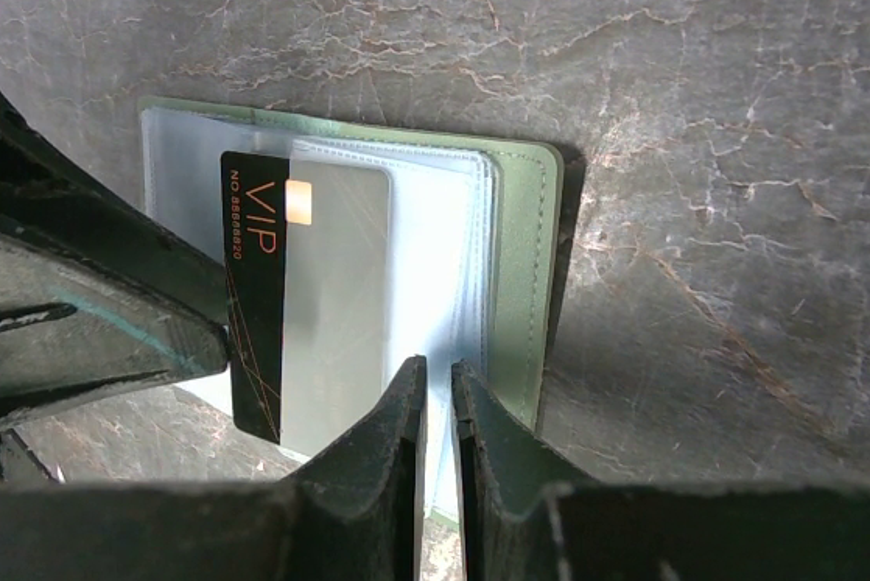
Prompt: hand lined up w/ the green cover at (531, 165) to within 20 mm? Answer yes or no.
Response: No

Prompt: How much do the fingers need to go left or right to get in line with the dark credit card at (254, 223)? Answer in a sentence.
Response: For the fingers to line up with the dark credit card, the hand should shift 49 mm left.

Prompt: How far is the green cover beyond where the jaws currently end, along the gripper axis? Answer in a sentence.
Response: Along where the gripper points, the separation between its tips and the green cover is 26 mm.

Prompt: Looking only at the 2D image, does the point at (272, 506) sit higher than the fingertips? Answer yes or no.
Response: No.

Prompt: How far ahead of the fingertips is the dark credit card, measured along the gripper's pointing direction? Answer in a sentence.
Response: In the pointing direction, the distance still to close between the jaws and the dark credit card is 38 mm.

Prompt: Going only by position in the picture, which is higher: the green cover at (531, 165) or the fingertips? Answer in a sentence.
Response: The green cover at (531, 165) is higher in the picture.

